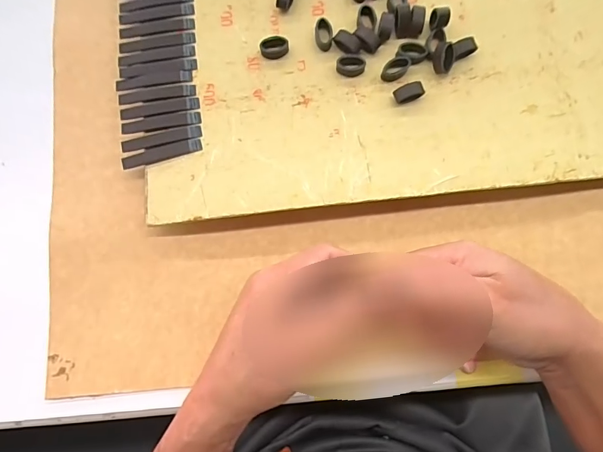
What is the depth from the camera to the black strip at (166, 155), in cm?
31.1
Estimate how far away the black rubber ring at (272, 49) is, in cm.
31.9
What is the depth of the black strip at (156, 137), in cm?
31.2
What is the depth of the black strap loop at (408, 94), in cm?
31.3
